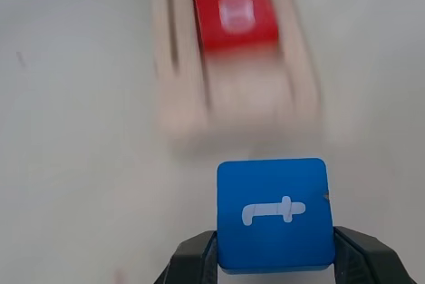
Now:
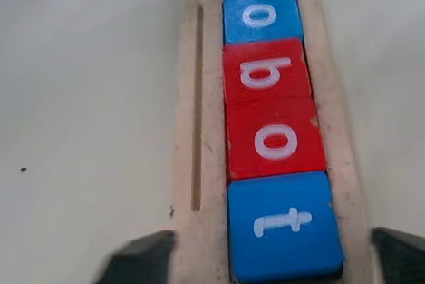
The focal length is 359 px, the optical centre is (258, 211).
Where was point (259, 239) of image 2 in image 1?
moved
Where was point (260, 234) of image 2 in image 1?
moved
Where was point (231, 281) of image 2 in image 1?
moved
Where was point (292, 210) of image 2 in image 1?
moved
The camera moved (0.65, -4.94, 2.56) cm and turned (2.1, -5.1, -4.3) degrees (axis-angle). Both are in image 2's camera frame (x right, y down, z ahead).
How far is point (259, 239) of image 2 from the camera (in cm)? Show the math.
In image 1: it moved, so can't triangulate
Depth: about 10.0 cm
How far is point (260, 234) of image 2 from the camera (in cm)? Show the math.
In image 1: it moved, so can't triangulate
Depth: about 10.1 cm
